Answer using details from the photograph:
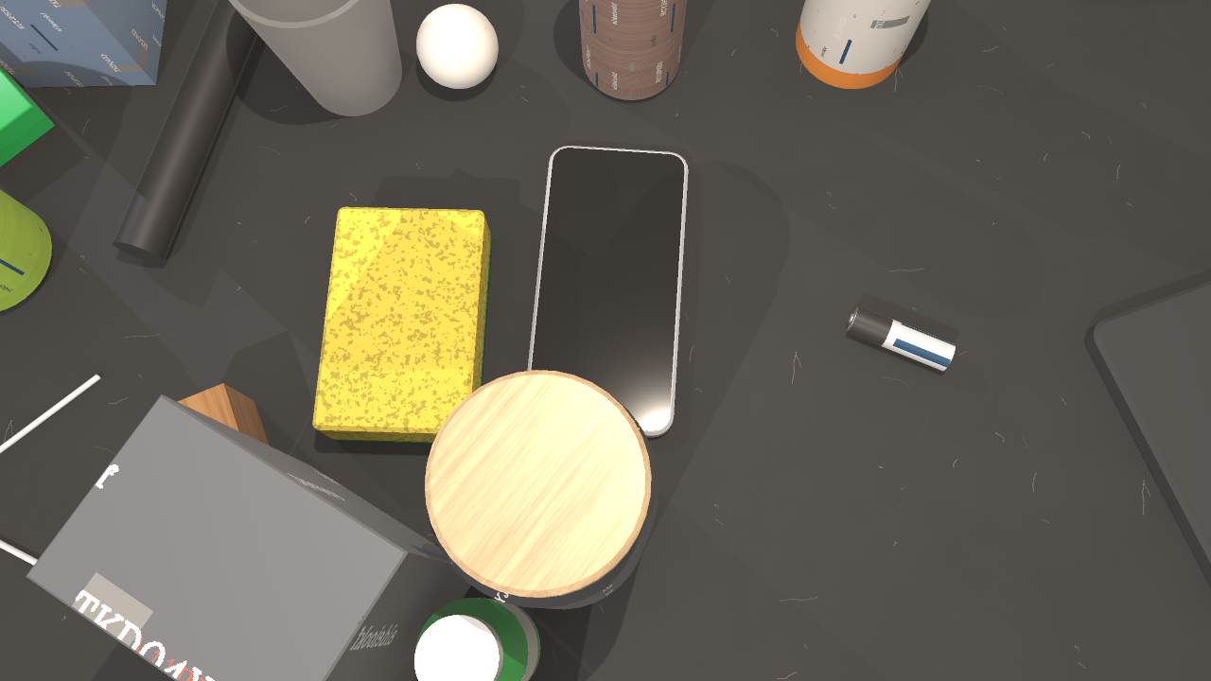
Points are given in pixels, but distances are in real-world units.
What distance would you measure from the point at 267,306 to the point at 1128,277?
438 millimetres

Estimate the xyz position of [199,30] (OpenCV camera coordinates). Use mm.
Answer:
(-227, -173, 526)

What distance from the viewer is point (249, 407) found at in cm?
45.5

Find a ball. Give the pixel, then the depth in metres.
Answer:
(457, 46), 0.477 metres

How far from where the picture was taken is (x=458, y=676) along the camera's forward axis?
332 millimetres

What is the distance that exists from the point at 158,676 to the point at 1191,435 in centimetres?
49.3

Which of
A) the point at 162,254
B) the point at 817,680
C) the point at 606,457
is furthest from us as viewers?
the point at 162,254

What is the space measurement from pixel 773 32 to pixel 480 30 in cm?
16.2

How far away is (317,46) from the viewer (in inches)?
17.05

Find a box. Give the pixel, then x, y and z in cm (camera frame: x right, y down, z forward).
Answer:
(243,562), at (-11.2, 6.9, 29.2)

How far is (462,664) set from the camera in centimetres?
33.3

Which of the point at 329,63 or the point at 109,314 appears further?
the point at 109,314

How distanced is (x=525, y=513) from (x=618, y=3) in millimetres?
245

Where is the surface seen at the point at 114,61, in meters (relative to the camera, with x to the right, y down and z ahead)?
(-0.257, -0.146, 0.494)

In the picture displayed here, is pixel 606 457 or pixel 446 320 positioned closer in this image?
pixel 606 457

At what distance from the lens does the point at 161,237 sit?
0.47m

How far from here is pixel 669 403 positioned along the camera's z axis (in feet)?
1.50

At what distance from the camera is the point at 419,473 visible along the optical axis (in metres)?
0.46

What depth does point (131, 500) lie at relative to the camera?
0.30 meters
